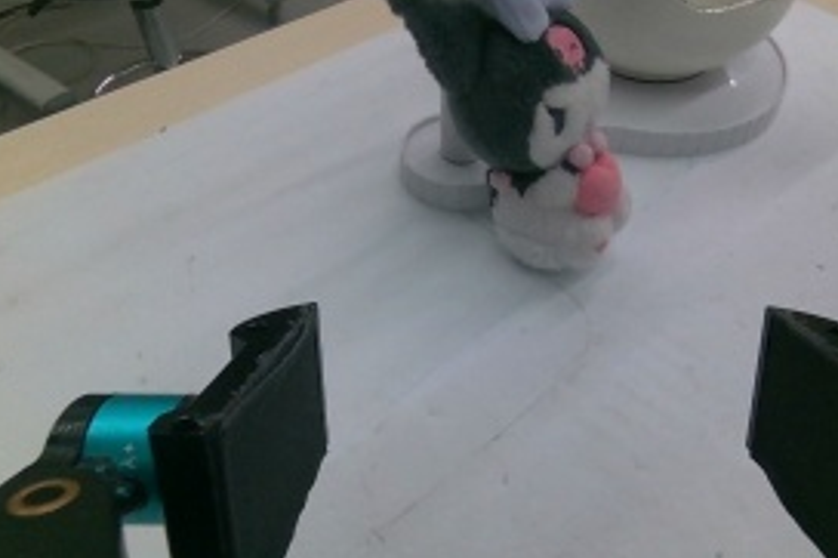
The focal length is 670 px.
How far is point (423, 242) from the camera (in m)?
0.300
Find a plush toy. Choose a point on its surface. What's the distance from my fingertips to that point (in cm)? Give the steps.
Where the fingertips would meet: at (535, 355), depth ≈ 11.2 cm
Plush toy: at (512, 57), depth ≈ 22.8 cm
Forward = object depth - fingertip depth = 22.8 - 11.2 = 11.6 cm
Right of the fingertips ≈ 0.3 cm
Down from the fingertips ≈ -9.5 cm
Distance = sqrt(forward^2 + right^2 + down^2) = sqrt(11.6^2 + 0.3^2 + (-9.5)^2) = 15.0 cm
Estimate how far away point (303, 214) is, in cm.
30.7
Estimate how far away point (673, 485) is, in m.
0.232
